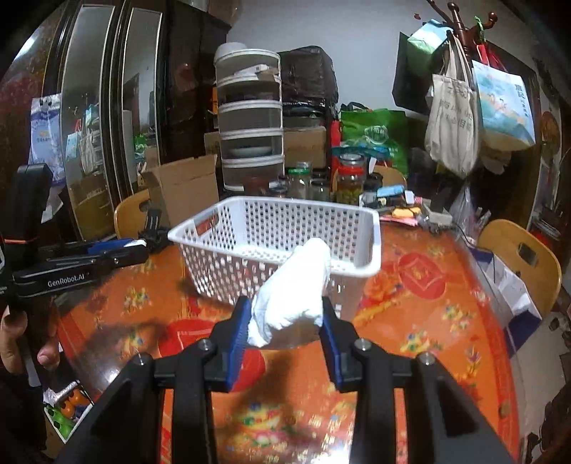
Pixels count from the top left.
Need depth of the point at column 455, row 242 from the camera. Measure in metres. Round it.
Roughly 0.50 m.
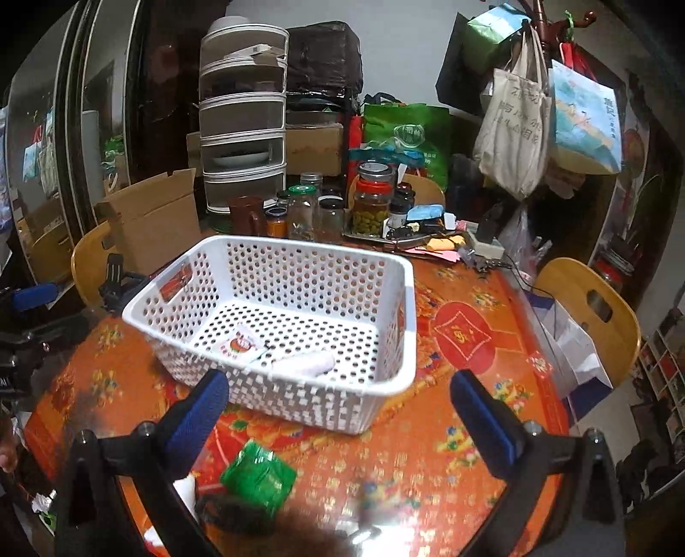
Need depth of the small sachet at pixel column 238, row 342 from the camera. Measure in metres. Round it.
Roughly 0.34 m.
